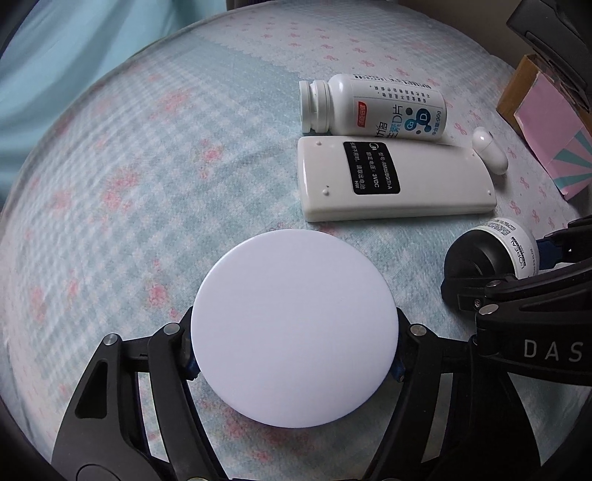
What is the depth value of the point at x=322, y=100? Answer: Approximately 5.0 inches.
Looking at this photo, what's the depth of the point at x=321, y=296? Answer: Maybe 2.7 inches.
does the point at x=256, y=219 sit further than 10 inches away from the lens Answer: no
How do the point at x=155, y=346 and the point at x=199, y=97 compare, which is closer to the camera? Answer: That's the point at x=155, y=346.
what depth is the point at x=416, y=303 at Answer: Approximately 4.4 inches.
Depth estimate for the point at x=230, y=226, please. Answer: The depth is 5.1 inches.
